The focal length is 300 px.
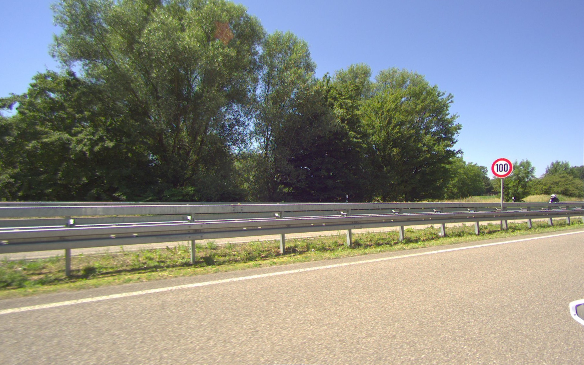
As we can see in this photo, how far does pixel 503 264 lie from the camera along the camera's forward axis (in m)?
5.86

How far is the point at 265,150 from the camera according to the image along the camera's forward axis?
25802 millimetres

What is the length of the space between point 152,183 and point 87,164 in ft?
12.7

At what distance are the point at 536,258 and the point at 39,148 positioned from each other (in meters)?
24.6

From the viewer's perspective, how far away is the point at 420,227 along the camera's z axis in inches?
417

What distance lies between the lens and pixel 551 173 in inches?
2363

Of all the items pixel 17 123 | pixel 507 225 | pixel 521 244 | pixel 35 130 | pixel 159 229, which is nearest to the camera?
pixel 159 229

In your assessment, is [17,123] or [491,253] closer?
[491,253]

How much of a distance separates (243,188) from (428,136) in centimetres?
2119

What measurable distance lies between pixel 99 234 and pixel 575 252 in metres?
10.0

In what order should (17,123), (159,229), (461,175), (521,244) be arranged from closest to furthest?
(159,229) < (521,244) < (17,123) < (461,175)

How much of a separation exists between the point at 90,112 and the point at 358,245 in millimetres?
18572

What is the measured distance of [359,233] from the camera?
8.82 metres

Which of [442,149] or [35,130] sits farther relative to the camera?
[442,149]

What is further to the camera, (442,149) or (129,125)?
(442,149)

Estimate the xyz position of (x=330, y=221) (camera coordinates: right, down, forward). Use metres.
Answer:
(0.87, 0.86, 7.19)

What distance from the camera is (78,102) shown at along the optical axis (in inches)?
801

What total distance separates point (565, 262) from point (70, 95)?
80.9 ft

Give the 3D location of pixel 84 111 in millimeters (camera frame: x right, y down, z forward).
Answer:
(-12501, -4204, 17834)

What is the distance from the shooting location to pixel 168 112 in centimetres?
1895

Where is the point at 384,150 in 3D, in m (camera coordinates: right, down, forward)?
(9.25, -3.41, 30.91)

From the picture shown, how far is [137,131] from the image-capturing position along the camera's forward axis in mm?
19870

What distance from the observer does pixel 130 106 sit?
69.9ft
